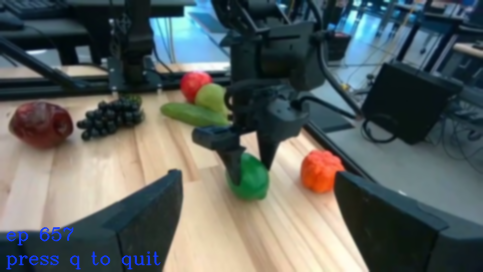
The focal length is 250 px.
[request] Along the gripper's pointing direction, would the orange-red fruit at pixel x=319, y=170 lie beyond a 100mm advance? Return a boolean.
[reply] True
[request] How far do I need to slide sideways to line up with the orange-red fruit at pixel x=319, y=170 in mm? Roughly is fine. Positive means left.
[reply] -128
